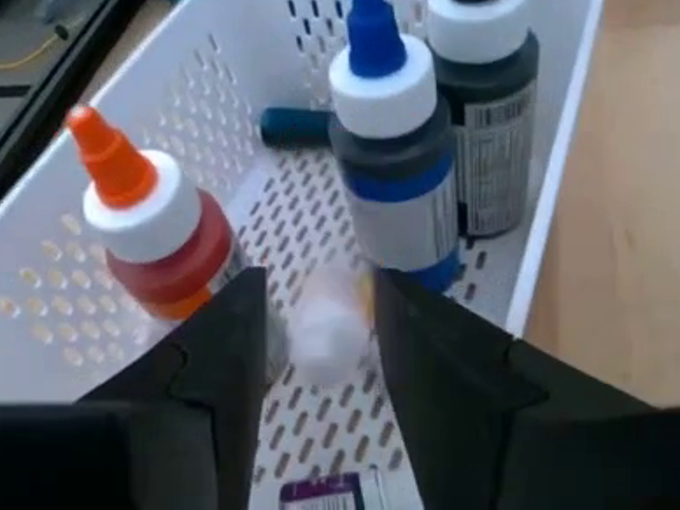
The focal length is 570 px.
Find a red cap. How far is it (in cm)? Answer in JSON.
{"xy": [121, 170], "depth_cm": 13.1}
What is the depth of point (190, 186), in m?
0.142
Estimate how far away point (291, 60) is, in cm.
26.1
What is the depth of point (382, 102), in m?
0.141
